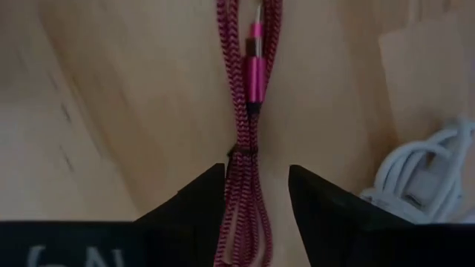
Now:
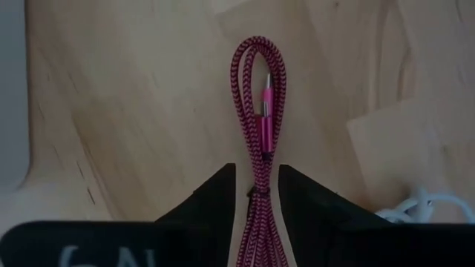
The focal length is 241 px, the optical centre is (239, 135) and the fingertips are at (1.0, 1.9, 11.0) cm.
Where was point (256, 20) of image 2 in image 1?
out of view
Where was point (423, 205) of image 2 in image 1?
[463, 136]
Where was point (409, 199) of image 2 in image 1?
[444, 129]
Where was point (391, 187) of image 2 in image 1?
[423, 120]
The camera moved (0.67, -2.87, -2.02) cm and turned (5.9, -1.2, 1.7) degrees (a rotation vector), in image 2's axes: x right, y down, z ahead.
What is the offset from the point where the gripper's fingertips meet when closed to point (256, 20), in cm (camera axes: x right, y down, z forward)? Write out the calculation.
Match in image 1: out of view, so can't triangulate
Depth ≈ 12.7 cm
Right of the camera = (x - centre x) * depth / focal length = (256 - 239) * 12.7 / 241 = 0.9 cm
Down from the camera = (y - centre y) * depth / focal length = (20 - 135) * 12.7 / 241 = -6.1 cm
From the fingertips = (right, down, depth) - fingertips = (0.9, -6.1, 12.7) - (1.0, 1.9, 11.0) = (-0.1, -8.0, 1.7) cm
Between the fingers? no
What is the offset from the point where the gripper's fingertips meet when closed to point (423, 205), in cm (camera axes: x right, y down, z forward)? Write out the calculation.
Match in image 1: (463, 136)
Lens distortion: small
Without the rotation = (463, 136) rotated by (-5.9, 1.2, -1.7) degrees = (474, 154)
Disparity in x = 474 - 423 = 51 px
Pixels from centre = 474 - 239 = 235 px
Depth = (focal length * move right - pixels from centre * move ahead) / disparity = (241 * 0.67 - 235 * (-2.02)) / 51 = (161.47 - (-474.7)) / 51 = 636.17 / 51 = 12.5 cm
Right of the camera ≈ 9.7 cm
Down from the camera ≈ 3.7 cm
From the fingertips = (right, down, depth) - fingertips = (9.7, 3.7, 12.5) - (1.0, 1.9, 11.0) = (8.7, 1.8, 1.5) cm
Between the fingers? no
